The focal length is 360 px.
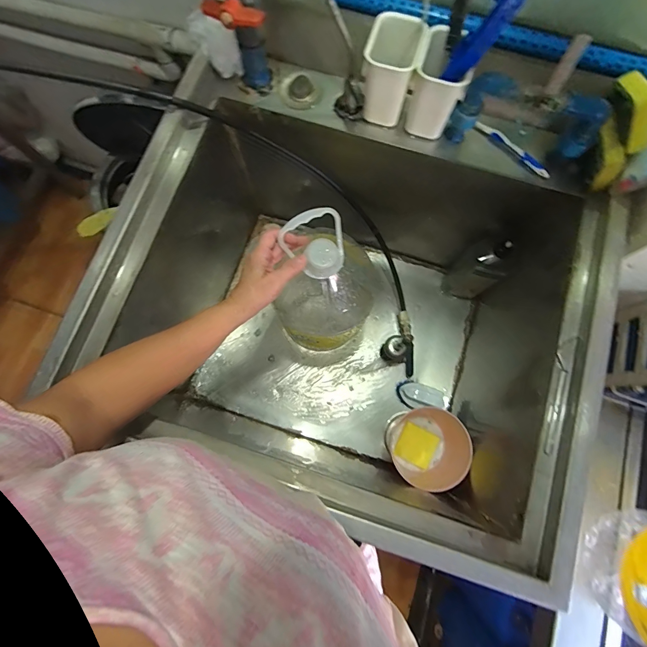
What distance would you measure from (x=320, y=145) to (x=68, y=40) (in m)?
0.708

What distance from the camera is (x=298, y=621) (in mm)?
221

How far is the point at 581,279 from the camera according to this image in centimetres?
53.5

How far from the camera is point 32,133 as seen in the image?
129.4 centimetres

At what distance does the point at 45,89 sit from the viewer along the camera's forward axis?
121.6 cm

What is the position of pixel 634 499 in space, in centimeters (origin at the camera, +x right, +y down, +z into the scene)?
(57.2, 32.4, 66.6)

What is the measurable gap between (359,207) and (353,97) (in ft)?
1.054

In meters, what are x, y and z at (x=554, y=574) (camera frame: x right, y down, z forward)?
(0.274, 0.298, 0.430)

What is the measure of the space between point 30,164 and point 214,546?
1748 mm

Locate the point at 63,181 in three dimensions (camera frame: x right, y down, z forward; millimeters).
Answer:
(-1139, -622, 1585)

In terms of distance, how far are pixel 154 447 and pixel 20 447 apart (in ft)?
0.290

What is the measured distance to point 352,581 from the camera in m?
0.268

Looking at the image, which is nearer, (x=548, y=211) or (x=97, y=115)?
(x=548, y=211)

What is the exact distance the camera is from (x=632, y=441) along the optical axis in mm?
704

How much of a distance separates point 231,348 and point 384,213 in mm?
504

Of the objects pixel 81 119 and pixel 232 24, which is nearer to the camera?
pixel 232 24

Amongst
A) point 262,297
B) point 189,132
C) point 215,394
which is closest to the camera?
point 262,297

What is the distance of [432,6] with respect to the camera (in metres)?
0.519

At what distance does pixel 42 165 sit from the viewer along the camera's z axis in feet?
4.732

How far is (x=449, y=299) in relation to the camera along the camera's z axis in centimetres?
95.2

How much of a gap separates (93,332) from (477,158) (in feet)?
2.133

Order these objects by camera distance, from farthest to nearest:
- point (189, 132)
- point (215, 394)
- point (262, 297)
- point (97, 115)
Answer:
point (215, 394)
point (97, 115)
point (189, 132)
point (262, 297)

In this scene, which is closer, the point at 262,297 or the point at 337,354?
the point at 262,297
